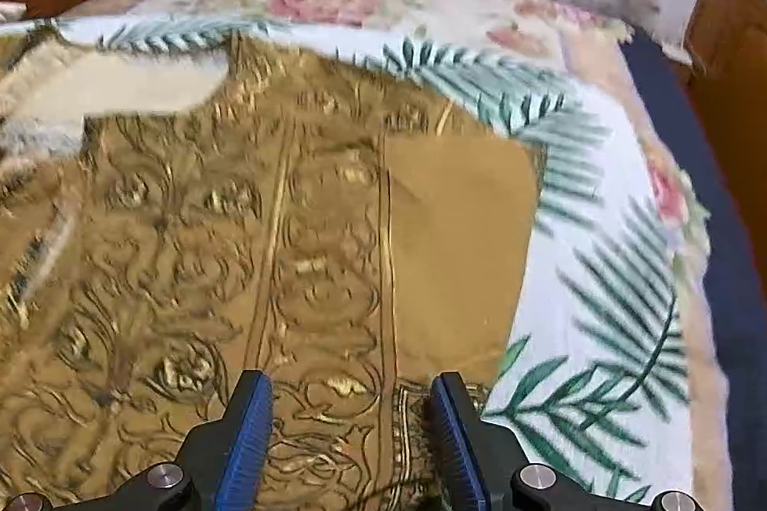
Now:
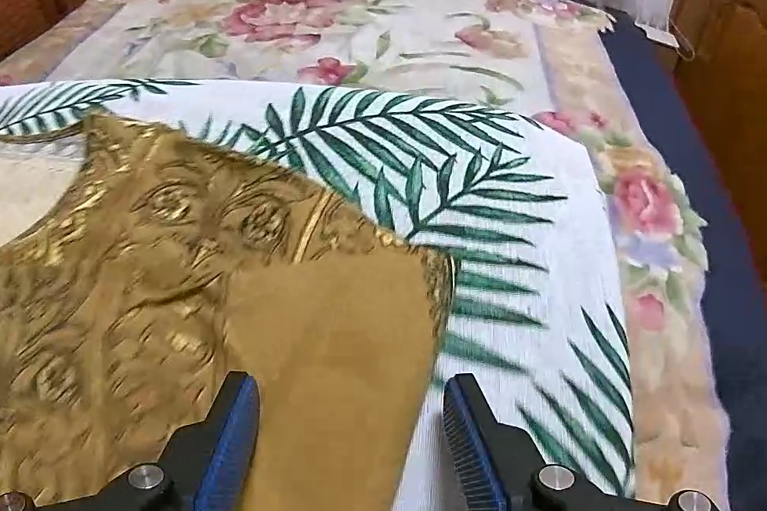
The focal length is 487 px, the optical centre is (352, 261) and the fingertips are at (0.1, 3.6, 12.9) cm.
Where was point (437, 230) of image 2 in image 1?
[528, 136]
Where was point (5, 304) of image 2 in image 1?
[183, 139]
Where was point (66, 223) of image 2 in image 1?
[236, 98]
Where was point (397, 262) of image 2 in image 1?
[508, 145]
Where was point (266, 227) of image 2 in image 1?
[407, 119]
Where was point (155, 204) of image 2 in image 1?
[308, 99]
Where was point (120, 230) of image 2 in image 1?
[283, 111]
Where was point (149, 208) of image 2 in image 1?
[303, 101]
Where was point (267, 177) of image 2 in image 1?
[403, 88]
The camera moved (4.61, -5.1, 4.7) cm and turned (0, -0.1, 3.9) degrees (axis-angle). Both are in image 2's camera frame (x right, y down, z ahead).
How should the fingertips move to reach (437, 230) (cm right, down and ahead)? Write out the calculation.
Match in image 1: (528, 136)
Lens distortion: too large to triangulate
Depth: about 15.6 cm
Right of the camera = (x - centre x) * depth / focal length = (437 - 352) * 15.6 / 487 = 2.7 cm
Down from the camera = (y - centre y) * depth / focal length = (230 - 261) * 15.6 / 487 = -1.0 cm
From the fingertips = (right, down, depth) - fingertips = (2.7, -1.0, 15.6) - (0.1, 3.6, 12.9) = (2.6, -4.6, 2.7) cm
Between the fingers? no
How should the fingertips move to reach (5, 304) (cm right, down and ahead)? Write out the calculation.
Match in image 1: (183, 139)
Lens distortion: too large to triangulate
Depth: about 13.6 cm
Right of the camera: about -12.0 cm
Down from the camera: about 1.5 cm
From the fingertips = (right, down, depth) - fingertips = (-12.0, 1.5, 13.6) - (0.1, 3.6, 12.9) = (-12.1, -2.1, 0.7) cm
Between the fingers? no
